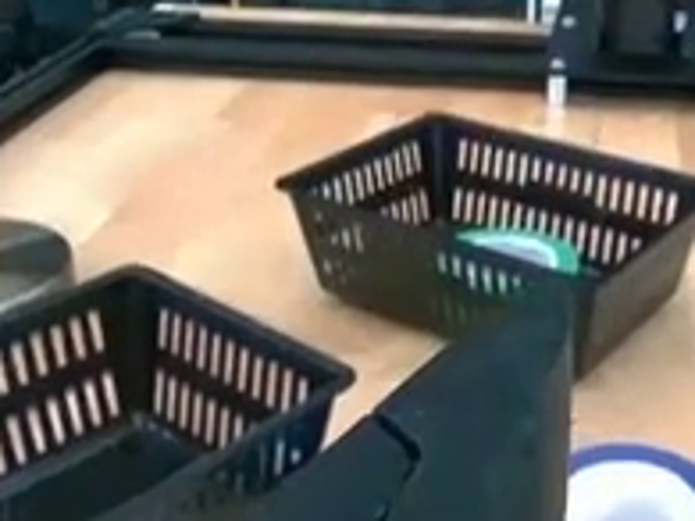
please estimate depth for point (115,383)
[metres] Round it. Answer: Approx. 0.43m
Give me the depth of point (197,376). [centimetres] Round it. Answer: Approx. 41cm
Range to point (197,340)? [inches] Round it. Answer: Approx. 16in
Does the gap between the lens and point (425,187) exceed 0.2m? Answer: Yep
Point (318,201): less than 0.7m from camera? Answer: Yep
